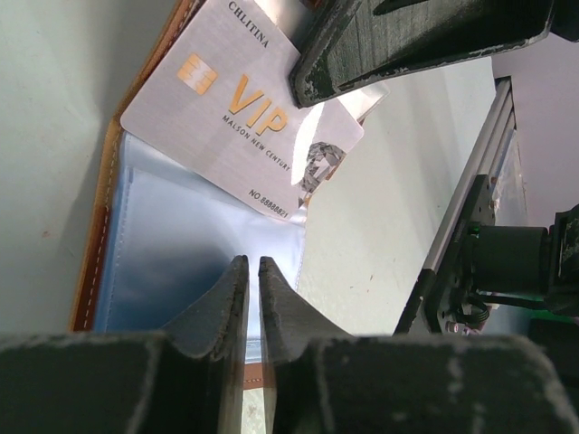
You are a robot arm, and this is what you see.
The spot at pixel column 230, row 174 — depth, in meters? 0.142
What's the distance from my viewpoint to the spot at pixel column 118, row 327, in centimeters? 11.3
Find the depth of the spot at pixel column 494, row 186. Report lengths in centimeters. 48.4
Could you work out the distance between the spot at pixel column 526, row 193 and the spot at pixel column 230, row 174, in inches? 26.0
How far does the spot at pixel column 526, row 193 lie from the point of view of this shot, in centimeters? 66.2
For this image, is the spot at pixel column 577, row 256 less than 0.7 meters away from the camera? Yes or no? yes
